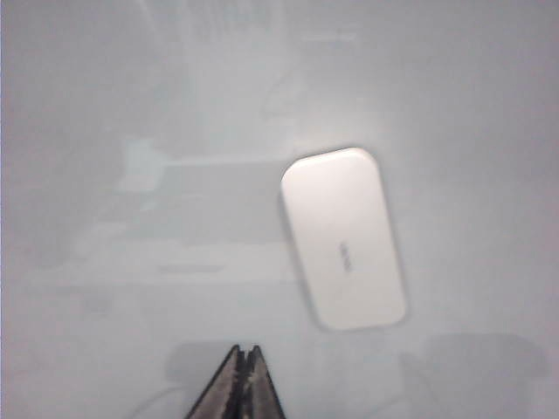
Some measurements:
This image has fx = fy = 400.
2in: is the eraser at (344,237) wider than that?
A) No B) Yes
B
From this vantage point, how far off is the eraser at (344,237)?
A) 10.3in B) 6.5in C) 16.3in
A
